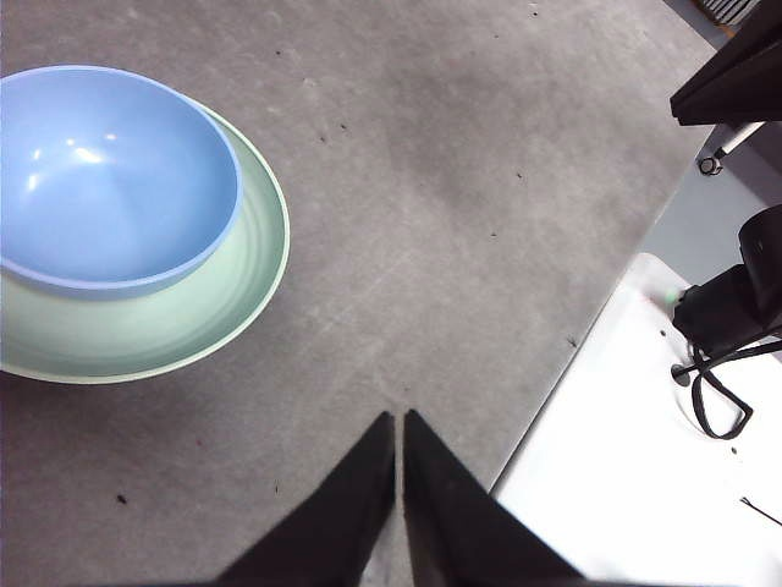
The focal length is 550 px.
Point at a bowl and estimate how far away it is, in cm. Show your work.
Location: (108, 177)
Opposite edges: (120, 70), (120, 297)
Size in the image = 297 - 70 = 227 px
Real size ≈ 12.0 cm
Depth = focal length * real size / size in the image = 550 * 12.0 / 227 = 29.1 cm
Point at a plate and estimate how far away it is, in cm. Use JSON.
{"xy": [185, 323], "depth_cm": 29.0}
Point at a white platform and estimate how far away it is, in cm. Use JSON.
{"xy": [635, 465], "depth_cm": 40.4}
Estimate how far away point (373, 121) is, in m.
0.46
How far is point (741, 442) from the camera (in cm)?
45.8
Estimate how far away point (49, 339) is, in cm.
26.2
